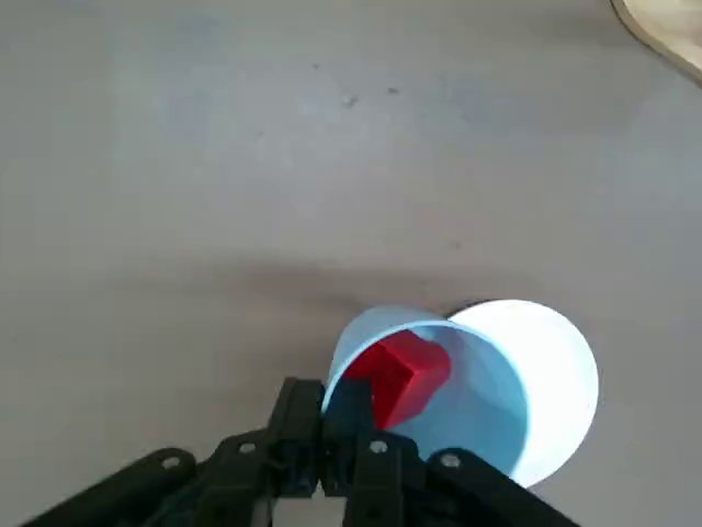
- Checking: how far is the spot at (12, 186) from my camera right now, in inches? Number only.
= 12.4
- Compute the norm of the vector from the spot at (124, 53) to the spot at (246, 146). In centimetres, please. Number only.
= 10.8
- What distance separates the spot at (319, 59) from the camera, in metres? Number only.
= 0.325
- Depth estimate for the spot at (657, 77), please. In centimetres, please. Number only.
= 35.6
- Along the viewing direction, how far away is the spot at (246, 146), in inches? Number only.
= 13.0
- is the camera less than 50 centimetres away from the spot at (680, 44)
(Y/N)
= Y
